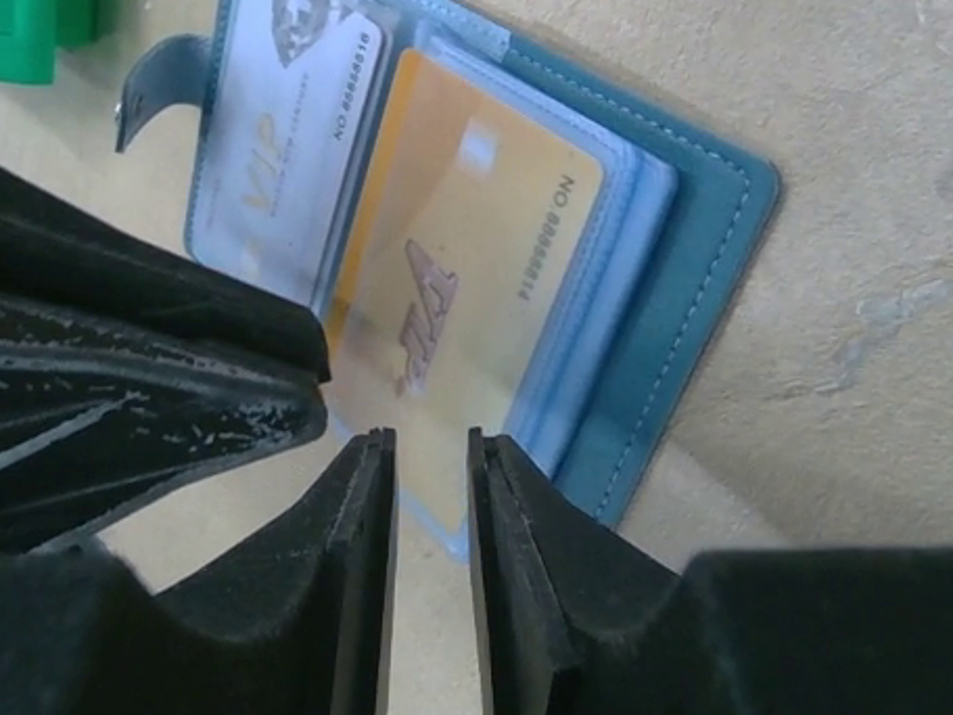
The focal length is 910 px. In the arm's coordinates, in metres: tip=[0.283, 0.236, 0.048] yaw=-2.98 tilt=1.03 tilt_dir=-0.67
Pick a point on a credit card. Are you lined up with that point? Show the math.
Credit card: pixel (481, 187)
Spot straight below the gripper: (549, 380)
Offset right in the image ≈ -0.017 m
Offset up in the image ≈ 0.034 m
Image right, in the arm's axes = (cos(yaw), sin(yaw)) = (cos(-2.98), sin(-2.98)) = (-0.987, -0.161)
Image up, in the arm's axes = (-sin(yaw), cos(yaw)) = (0.161, -0.987)
Move = offset right × image right + offset up × image up = -0.017 × (-0.987, -0.161) + 0.034 × (0.161, -0.987) = (0.022, -0.031) m
New position = tip + move = (0.283, 0.236) + (0.022, -0.031) = (0.305, 0.205) m
Length of the move = √(0.022² + (-0.031)²) = 0.038 m
Lined up (within 0.02 m)? 0.038 ≥ 0.02, so no
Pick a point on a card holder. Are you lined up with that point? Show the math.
Card holder: pixel (678, 233)
Spot straight below the gripper: (549, 380)
Offset right in the image ≈ 0.023 m
Offset up in the image ≈ 0.029 m
Image right, in the arm's axes = (cos(yaw), sin(yaw)) = (cos(-2.98), sin(-2.98)) = (-0.987, -0.161)
Image up, in the arm's axes = (-sin(yaw), cos(yaw)) = (0.161, -0.987)
Move = offset right × image right + offset up × image up = 0.023 × (-0.987, -0.161) + 0.029 × (0.161, -0.987) = (-0.018, -0.032) m
New position = tip + move = (0.283, 0.236) + (-0.018, -0.032) = (0.265, 0.204) m
Length of the move = √((-0.018)² + (-0.032)²) = 0.037 m
Lined up (within 0.02 m)? 0.037 ≥ 0.02, so no
